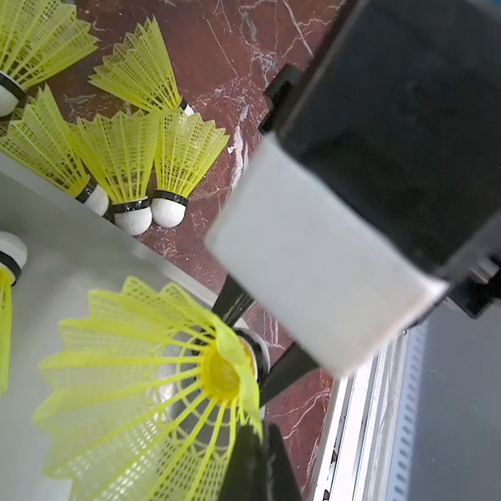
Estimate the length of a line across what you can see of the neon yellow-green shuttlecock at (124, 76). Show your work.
Real size ≈ 5.5 cm
Edges: (97, 86), (170, 62)
Size in pixels = √((170 - 97)² + (86 - 62)²) = 77 px
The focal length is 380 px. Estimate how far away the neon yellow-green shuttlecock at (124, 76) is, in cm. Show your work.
Depth = focal length · real size / size in pixels = 380 · 5.5 / 77 = 27.1 cm
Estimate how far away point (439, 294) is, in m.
0.047
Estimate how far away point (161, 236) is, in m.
0.298
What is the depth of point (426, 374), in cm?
45.8
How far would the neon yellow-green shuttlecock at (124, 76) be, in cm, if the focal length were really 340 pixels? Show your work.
Depth = focal length · real size / size in pixels = 340 · 5.5 / 77 = 24.3 cm
